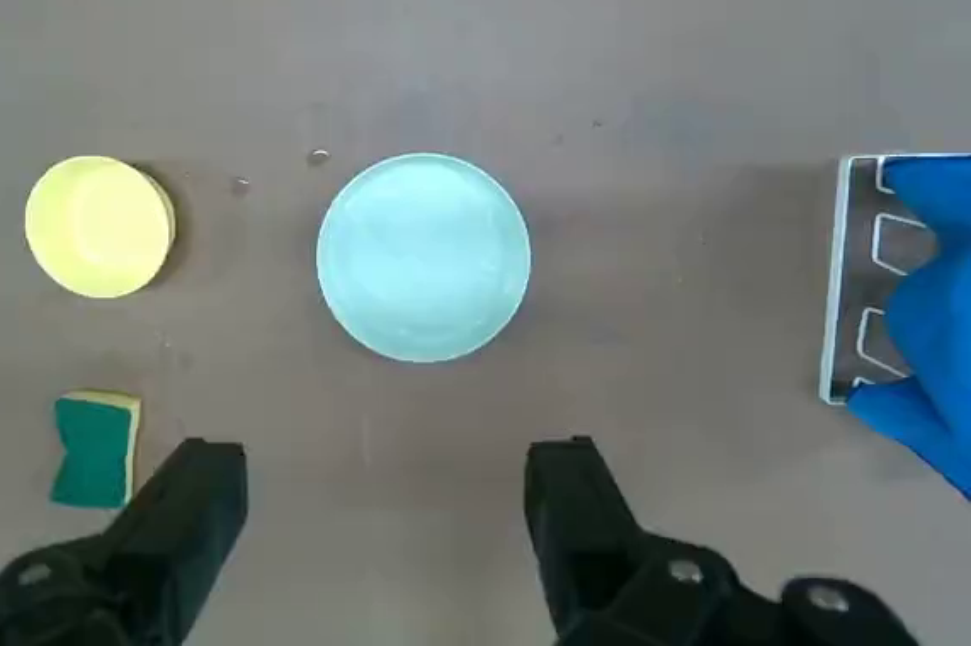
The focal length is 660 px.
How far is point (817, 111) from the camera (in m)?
0.56
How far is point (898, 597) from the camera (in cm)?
64.1
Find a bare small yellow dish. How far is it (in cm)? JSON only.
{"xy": [99, 216], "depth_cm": 57.5}
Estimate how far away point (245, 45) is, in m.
0.56
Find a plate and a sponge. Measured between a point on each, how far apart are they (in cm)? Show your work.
Plate: pixel (424, 259), depth ≈ 58.4 cm
Sponge: pixel (96, 420), depth ≈ 60.2 cm
Offset across the image ≈ 33.7 cm
Depth offset = 60.2 - 58.4 = 1.8 cm
Distance = √(offset across the image² + depth offset²) = √(33.7² + 1.8²) = 33.7 cm
